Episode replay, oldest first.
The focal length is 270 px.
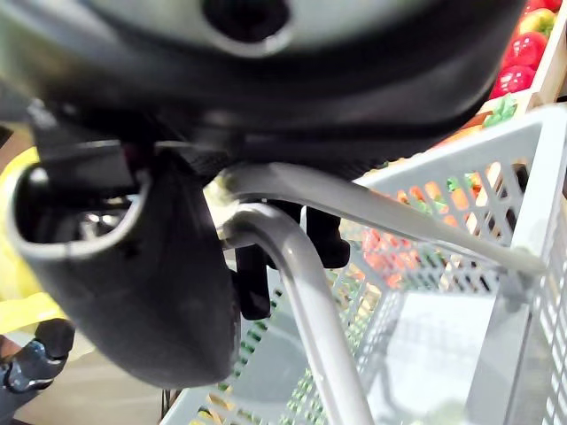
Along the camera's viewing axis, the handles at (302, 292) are 8.1 centimetres out.
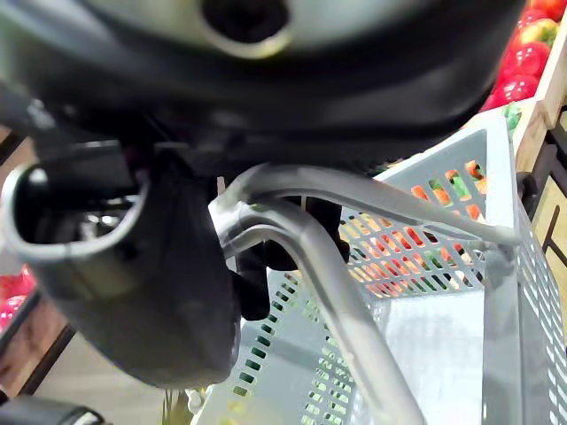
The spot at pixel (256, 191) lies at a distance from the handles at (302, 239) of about 1.7 centimetres.
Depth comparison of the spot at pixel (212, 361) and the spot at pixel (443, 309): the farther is the spot at pixel (443, 309).
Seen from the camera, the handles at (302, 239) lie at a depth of 6.8 centimetres.
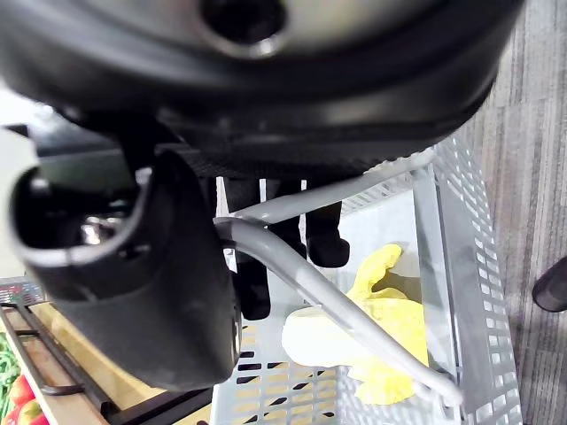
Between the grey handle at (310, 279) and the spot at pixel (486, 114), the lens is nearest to the grey handle at (310, 279).
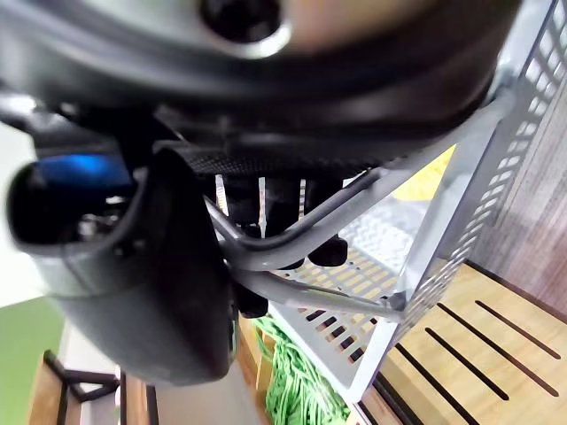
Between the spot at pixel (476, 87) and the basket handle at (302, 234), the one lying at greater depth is the basket handle at (302, 234).
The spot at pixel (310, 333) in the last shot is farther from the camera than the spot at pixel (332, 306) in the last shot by 15.5 centimetres.
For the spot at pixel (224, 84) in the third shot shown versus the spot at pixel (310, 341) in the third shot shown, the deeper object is the spot at pixel (310, 341) in the third shot shown.
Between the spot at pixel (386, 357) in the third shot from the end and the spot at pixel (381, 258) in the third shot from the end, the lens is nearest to the spot at pixel (386, 357) in the third shot from the end.
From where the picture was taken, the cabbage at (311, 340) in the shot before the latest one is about 26.1 centimetres away.
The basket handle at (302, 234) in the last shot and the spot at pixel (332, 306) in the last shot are 4.9 centimetres apart.
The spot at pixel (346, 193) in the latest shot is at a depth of 8.9 centimetres.
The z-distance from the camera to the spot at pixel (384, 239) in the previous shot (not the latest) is 30.1 centimetres.
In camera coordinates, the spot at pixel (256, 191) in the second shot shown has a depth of 7.0 centimetres.
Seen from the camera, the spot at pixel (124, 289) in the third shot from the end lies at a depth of 5.2 centimetres.
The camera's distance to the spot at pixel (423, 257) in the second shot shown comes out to 28.6 centimetres.
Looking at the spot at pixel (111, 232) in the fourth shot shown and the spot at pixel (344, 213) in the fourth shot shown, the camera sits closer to the spot at pixel (111, 232) in the fourth shot shown.
